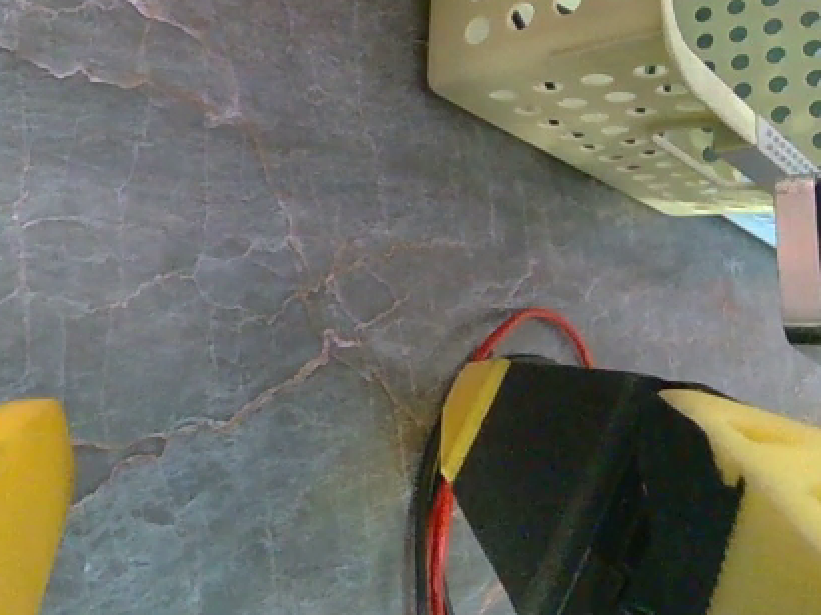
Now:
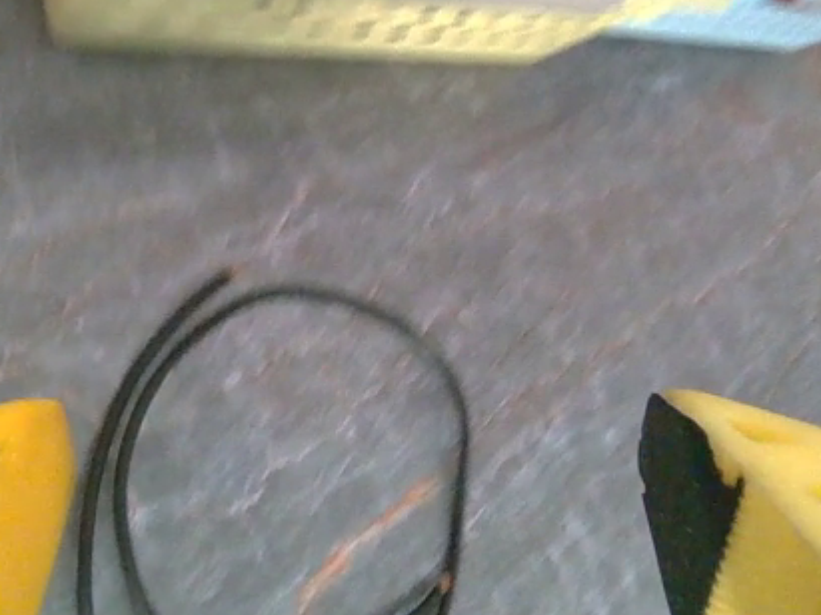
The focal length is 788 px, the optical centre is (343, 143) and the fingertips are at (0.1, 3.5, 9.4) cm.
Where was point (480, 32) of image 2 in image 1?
[685, 182]
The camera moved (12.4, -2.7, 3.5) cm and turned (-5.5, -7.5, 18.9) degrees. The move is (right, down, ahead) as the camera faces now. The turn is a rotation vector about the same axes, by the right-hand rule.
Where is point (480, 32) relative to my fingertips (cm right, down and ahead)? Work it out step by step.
In image 1: (685, 182)
Lens distortion: small
Without the rotation = (685, 182) rotated by (5.5, 7.5, -18.9) degrees = (798, -32)
Parallax in x = 798 - 480 = 318 px
Pixels from centre = 798 - 343 = 455 px
Depth = (focal length · move right - pixels from centre · move ahead) / parallax = (788 · 12.4 - 455 · 3.5) / 318 = (9771.2 - 1592.5) / 318 = 8178.7 / 318 = 25.7 cm
Right of the camera = (x - centre x) · depth / focal length = (480 - 343) · 25.7 / 788 = 4.5 cm
Down from the camera = (y - centre y) · depth / focal length = (32 - 143) · 25.7 / 788 = -3.6 cm
From the fingertips = (right, down, depth) - fingertips = (4.5, -3.6, 25.7) - (0.1, 3.5, 9.4) = (4.4, -7.1, 16.3) cm
Between the fingers? no
